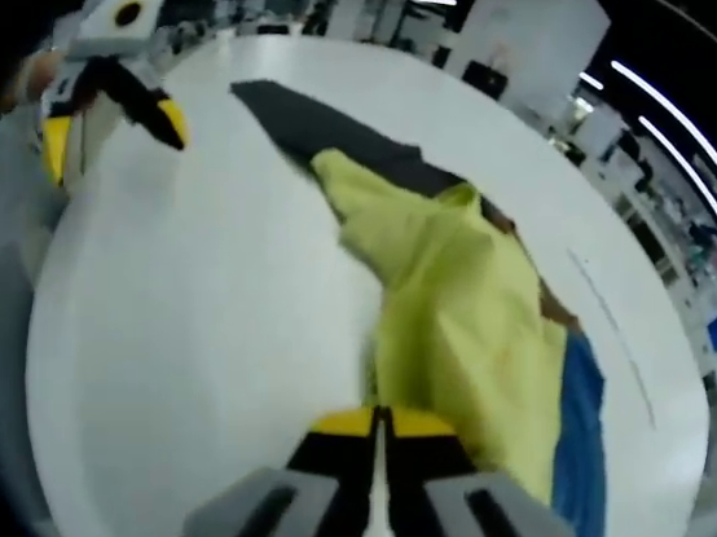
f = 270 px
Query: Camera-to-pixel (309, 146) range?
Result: 25.2 cm
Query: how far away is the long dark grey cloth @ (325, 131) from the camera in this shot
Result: 28.5 cm
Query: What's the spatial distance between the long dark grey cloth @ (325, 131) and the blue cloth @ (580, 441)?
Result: 39.0 cm
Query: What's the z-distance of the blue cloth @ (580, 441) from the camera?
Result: 11.9 cm
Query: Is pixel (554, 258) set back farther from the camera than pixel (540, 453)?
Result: yes
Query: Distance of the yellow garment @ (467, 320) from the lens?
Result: 11.8 cm
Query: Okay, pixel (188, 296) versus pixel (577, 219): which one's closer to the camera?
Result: pixel (188, 296)
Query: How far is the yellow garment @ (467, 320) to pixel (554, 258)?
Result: 22.8 cm
